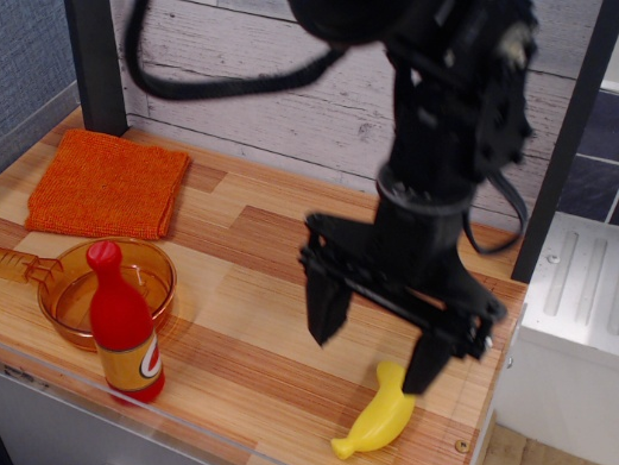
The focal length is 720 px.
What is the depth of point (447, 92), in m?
0.295
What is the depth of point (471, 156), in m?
0.278
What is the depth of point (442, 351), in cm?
33.0
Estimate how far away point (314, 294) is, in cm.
36.4
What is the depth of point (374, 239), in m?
0.326
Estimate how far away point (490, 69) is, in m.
0.250
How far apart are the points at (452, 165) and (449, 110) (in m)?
0.022
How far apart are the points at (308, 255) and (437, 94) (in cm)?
10.6
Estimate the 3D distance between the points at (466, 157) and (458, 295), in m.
0.066
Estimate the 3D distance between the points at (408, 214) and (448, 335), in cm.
6.0
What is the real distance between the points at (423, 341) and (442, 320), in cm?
1.3
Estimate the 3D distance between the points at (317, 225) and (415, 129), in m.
0.080
